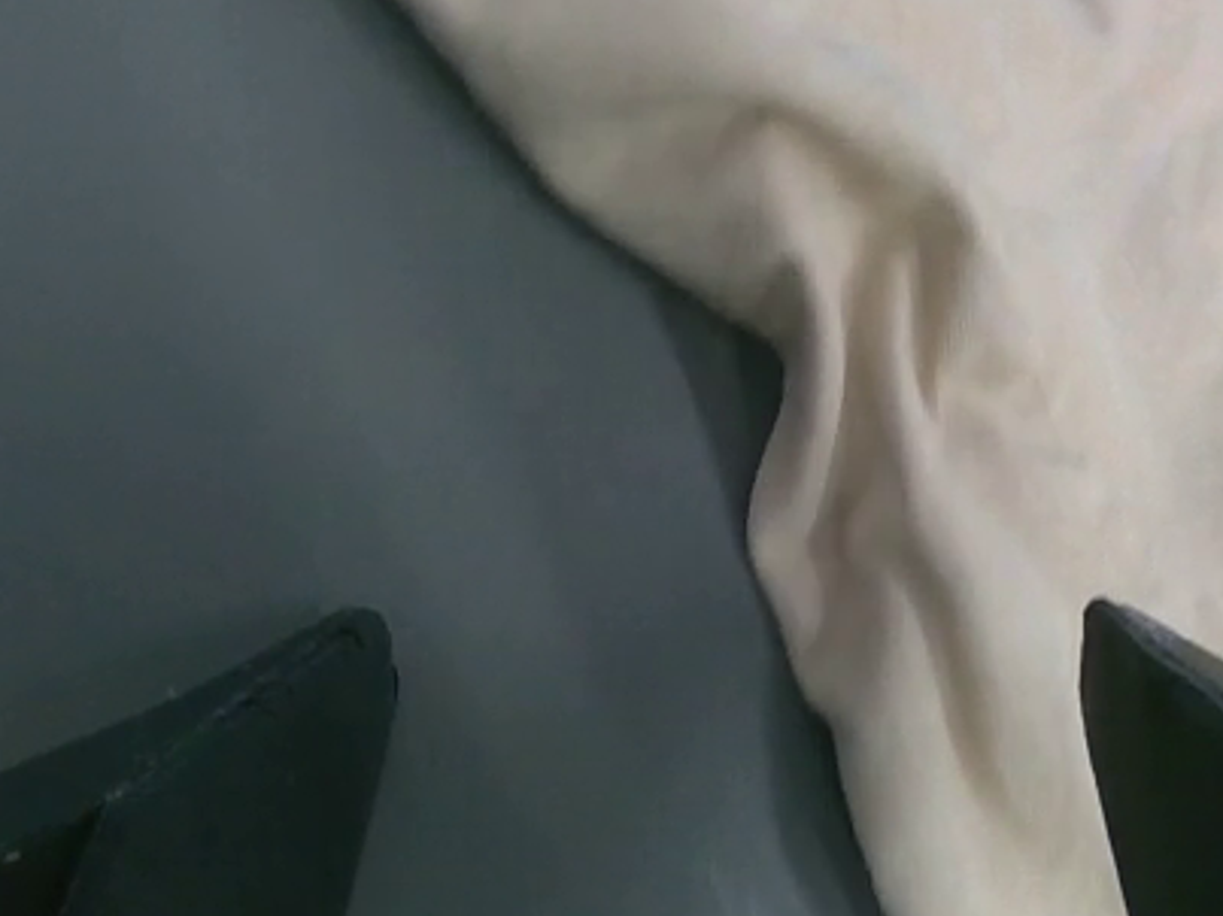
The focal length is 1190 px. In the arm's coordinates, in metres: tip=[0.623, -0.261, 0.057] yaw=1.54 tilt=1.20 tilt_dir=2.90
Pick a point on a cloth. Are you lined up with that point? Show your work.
Cloth: at (1027, 86)
Where the gripper would land if it went straight down: (654, 658)
Gap right in the image ≈ 0.066 m
Gap up in the image ≈ 0.106 m
Image right, in the arm's axes = (cos(yaw), sin(yaw)) = (cos(1.54), sin(1.54)) = (0.031, 1.000)
Image up, in the arm's axes = (-sin(yaw), cos(yaw)) = (-1.000, 0.031)
Move = gap right × image right + gap up × image up = 0.066 × (0.031, 1.000) + 0.106 × (-1.000, 0.031) = (-0.104, 0.069) m
New position = tip + move = (0.623, -0.261) + (-0.104, 0.069) = (0.519, -0.192) m
Distance to move = √((-0.104)² + 0.069²) = 0.125 m
Lined up (within 0.02 m)? 0.125 ≥ 0.02, so no
